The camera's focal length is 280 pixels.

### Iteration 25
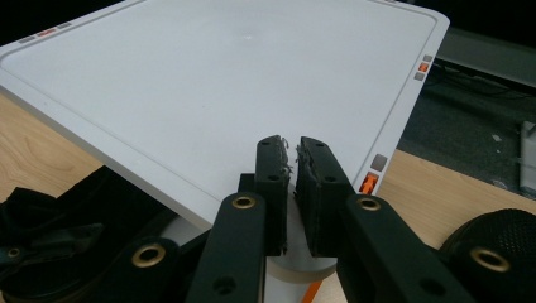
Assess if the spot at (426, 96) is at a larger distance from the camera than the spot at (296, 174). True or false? True.
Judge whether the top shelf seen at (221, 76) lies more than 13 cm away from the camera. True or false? True.

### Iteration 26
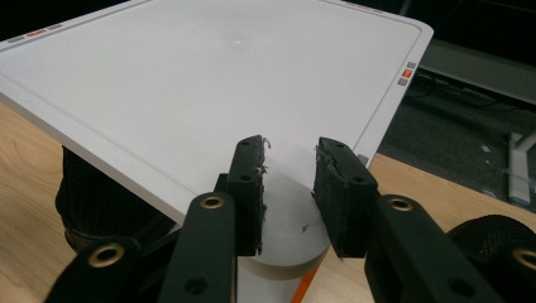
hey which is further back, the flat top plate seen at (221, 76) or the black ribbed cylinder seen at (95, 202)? The black ribbed cylinder.
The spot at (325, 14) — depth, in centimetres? 25.2 cm.
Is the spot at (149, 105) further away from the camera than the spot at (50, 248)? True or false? False.
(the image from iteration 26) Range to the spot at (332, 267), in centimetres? 26.1 cm.
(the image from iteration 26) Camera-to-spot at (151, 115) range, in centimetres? 13.6 cm.
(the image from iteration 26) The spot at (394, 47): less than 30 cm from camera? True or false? True.
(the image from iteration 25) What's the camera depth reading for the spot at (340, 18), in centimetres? 22.8 cm.
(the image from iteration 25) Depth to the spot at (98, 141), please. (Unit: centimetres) 11.3 cm.
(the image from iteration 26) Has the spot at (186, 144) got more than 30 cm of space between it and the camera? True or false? False.
